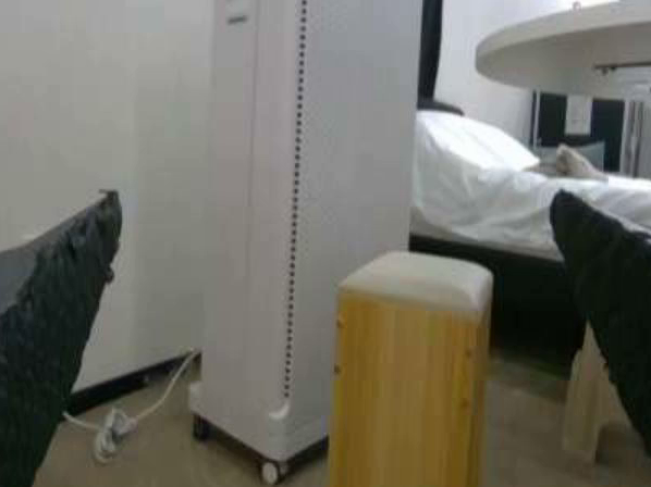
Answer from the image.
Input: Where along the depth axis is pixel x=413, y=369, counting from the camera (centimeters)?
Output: 89.5
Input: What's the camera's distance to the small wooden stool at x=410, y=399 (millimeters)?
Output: 899
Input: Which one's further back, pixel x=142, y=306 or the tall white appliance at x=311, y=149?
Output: pixel x=142, y=306
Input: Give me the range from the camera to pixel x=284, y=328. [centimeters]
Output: 115.7
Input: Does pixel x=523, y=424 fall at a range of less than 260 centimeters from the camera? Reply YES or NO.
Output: YES
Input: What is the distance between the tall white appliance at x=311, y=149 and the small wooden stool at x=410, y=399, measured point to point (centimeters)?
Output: 46.9
